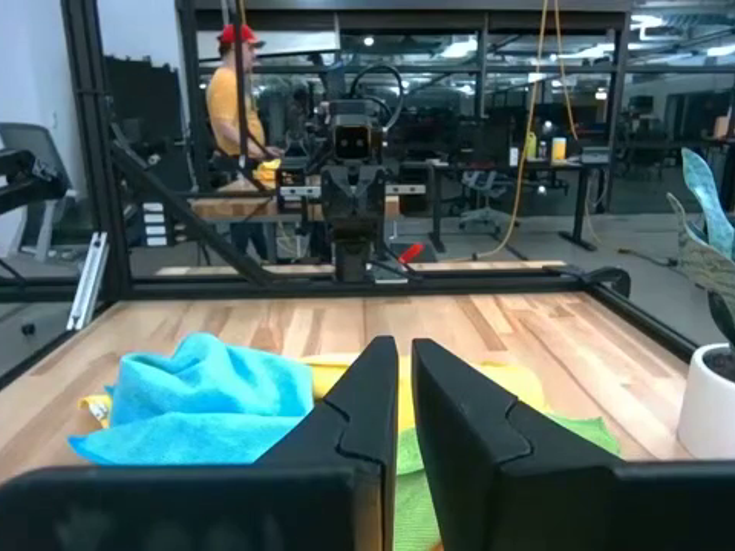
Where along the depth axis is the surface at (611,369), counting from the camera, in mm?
About 535 mm from the camera.
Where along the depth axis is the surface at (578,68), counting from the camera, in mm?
About 4591 mm from the camera.
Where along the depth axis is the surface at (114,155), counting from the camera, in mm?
About 701 mm from the camera.
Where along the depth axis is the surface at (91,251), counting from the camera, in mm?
About 679 mm from the camera.
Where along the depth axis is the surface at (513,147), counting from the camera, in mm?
About 4246 mm from the camera.
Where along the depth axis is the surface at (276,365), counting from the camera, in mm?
About 459 mm from the camera.
